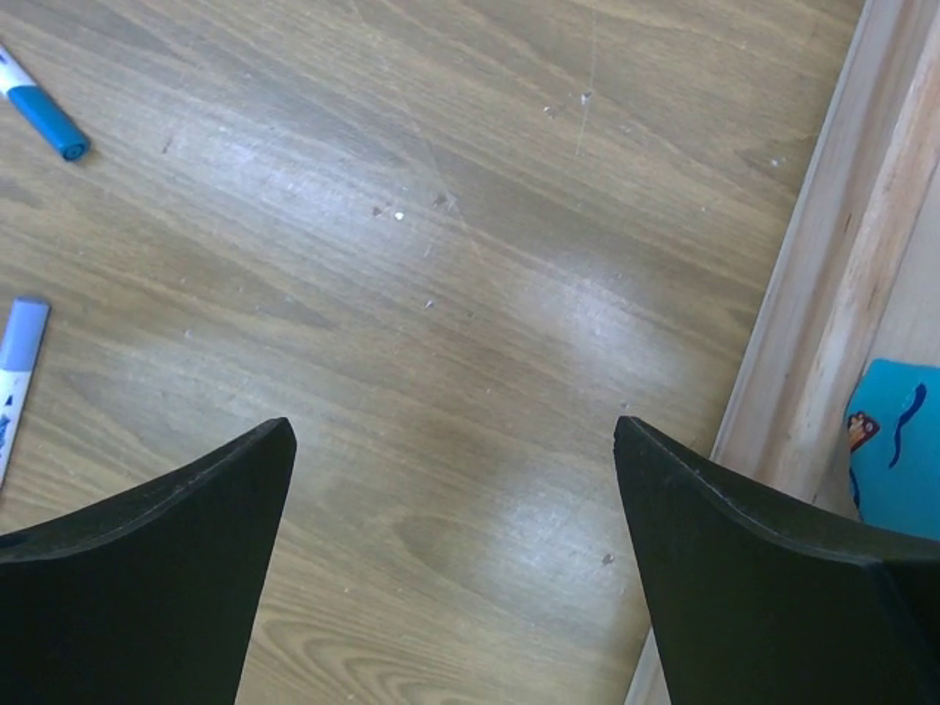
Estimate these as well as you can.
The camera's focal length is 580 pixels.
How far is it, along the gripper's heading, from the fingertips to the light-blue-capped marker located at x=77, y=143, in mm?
The light-blue-capped marker located at x=77, y=143: 135 millimetres.
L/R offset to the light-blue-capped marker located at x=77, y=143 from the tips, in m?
Maybe 0.154 metres left.
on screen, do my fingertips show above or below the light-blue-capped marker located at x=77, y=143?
The fingertips appear below the light-blue-capped marker located at x=77, y=143 in the photo.
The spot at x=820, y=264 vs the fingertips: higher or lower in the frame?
The spot at x=820, y=264 is higher in the frame.
